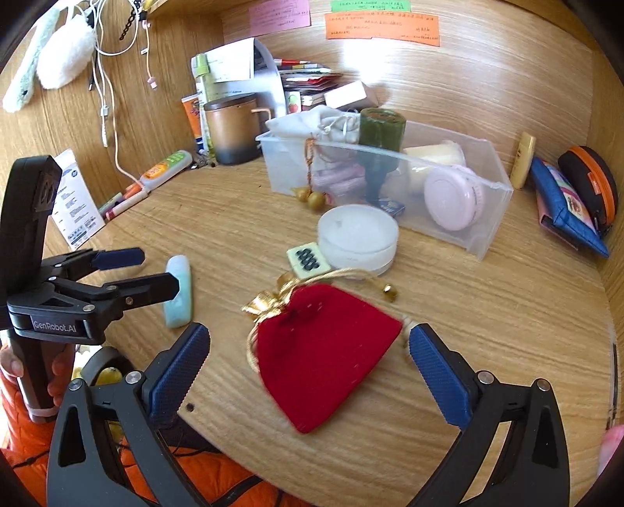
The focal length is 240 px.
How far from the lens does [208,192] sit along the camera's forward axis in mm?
311

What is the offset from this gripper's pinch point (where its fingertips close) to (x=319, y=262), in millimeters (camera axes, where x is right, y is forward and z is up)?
(8, 49, 34)

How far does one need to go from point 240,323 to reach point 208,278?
0.192ft

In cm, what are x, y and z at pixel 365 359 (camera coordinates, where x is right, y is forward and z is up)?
(2.9, 11.2, -5.0)

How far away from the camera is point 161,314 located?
0.17 metres

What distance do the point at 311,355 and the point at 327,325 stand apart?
20 millimetres

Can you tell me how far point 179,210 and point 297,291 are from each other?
230mm

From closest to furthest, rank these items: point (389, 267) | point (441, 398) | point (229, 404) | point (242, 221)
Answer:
point (441, 398)
point (229, 404)
point (389, 267)
point (242, 221)

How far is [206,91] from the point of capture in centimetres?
32.8

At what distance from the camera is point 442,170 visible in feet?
0.53

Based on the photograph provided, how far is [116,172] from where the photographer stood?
31.5 centimetres

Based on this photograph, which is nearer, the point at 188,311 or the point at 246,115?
the point at 188,311

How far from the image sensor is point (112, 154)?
29.4 cm

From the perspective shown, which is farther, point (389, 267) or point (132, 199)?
point (132, 199)

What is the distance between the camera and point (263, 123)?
360 millimetres

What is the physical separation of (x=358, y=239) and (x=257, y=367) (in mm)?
113

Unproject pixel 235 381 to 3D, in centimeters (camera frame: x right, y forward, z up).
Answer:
(-4.5, 13.2, -7.6)

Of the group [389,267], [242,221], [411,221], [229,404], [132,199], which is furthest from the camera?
[132,199]

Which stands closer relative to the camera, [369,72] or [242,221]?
[242,221]

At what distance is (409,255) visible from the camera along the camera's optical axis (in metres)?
0.20

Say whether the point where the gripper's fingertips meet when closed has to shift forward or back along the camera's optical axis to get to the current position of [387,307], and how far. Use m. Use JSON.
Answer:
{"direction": "forward", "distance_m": 0.034}

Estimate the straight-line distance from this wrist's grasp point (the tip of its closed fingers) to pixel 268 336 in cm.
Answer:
2.5

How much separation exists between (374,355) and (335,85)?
17.89 inches

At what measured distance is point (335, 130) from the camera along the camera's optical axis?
0.21m

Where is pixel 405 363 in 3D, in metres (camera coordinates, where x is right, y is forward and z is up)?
(0.061, 0.132, -0.065)

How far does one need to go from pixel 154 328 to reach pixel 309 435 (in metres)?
0.14

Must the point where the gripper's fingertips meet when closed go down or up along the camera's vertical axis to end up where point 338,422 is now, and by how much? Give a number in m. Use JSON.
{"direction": "down", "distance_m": 0.054}
